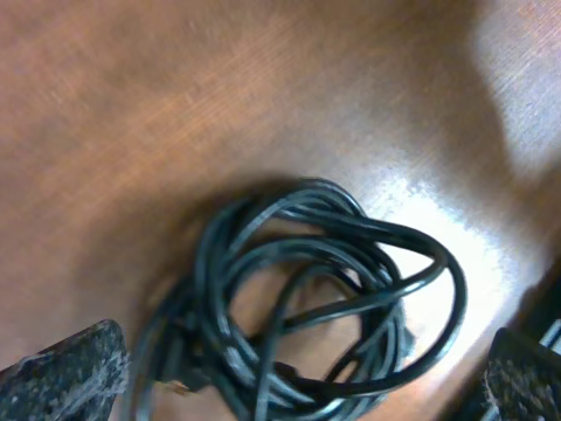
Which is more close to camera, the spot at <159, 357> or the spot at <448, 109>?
spot at <159, 357>
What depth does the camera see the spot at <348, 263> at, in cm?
19.2
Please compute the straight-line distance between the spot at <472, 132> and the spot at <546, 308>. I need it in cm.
14.5
